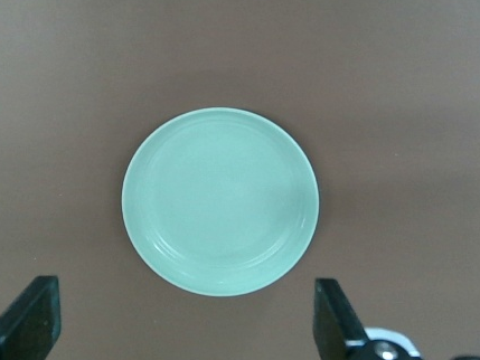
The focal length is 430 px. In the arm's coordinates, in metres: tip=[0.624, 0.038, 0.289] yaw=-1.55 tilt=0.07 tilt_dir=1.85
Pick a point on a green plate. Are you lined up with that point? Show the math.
Green plate: at (219, 199)
Going straight down, the gripper lands at: (224, 151)
Offset right in the image ≈ -0.005 m
Offset up in the image ≈ -0.052 m
Image right, in the arm's axes = (cos(yaw), sin(yaw)) = (cos(-1.55), sin(-1.55)) = (0.021, -1.000)
Image up, in the arm's axes = (-sin(yaw), cos(yaw)) = (1.000, 0.021)
Move = offset right × image right + offset up × image up = -0.005 × (0.021, -1.000) + (-0.052) × (1.000, 0.021) = (-0.052, 0.004) m
New position = tip + move = (0.624, 0.038) + (-0.052, 0.004) = (0.572, 0.042) m
Length of the move = √((-0.052)² + 0.004²) = 0.052 m
Lined up (within 0.02 m)? 0.052 ≥ 0.02, so no
